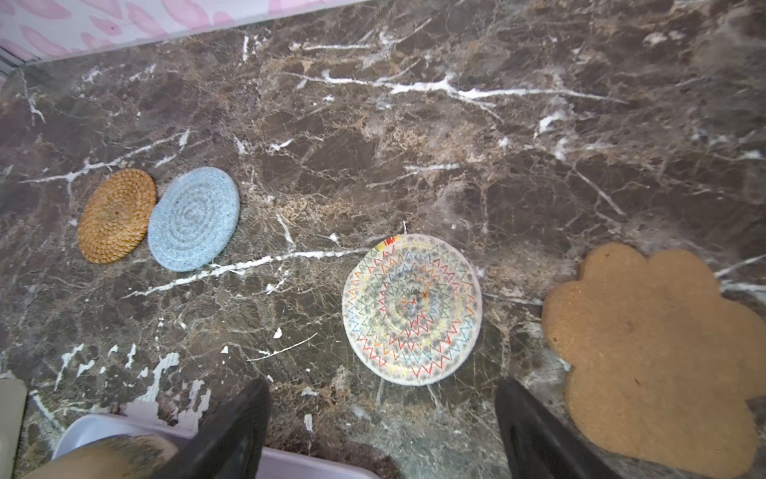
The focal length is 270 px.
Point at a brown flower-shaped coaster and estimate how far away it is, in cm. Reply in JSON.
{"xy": [663, 348], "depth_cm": 16.7}
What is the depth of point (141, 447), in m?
0.183
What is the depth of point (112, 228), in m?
0.300
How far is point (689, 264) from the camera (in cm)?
17.3
